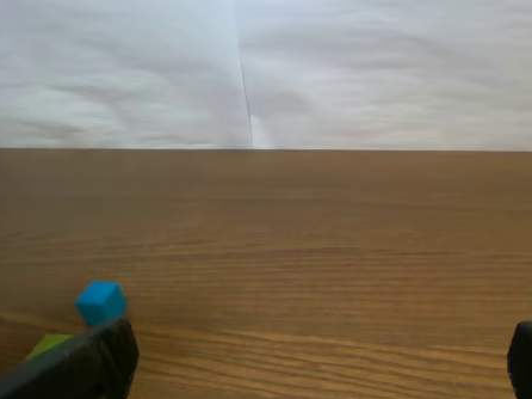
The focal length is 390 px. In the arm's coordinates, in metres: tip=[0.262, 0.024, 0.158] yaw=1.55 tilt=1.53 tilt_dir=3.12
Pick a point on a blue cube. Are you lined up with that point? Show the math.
Blue cube: pixel (100, 304)
Going straight down, the gripper lands: below the picture
Offset right in the picture ≈ -0.199 m
Offset up in the picture ≈ 0.174 m
Picture right, in the arm's axes = (cos(yaw), sin(yaw)) = (cos(1.55), sin(1.55)) = (0.021, 1.000)
Picture up, in the arm's axes = (-sin(yaw), cos(yaw)) = (-1.000, 0.021)
Move = offset right * picture right + offset up * picture up = -0.199 * (0.021, 1.000) + 0.174 * (-1.000, 0.021) = (-0.178, -0.195) m
Goal = tip + move = (0.262, 0.024) + (-0.178, -0.195) = (0.084, -0.171) m
Length of the move = sqrt((-0.178)^2 + (-0.195)^2) = 0.264 m
Lined up (within 0.02 m)? 0.264 >= 0.02, so no
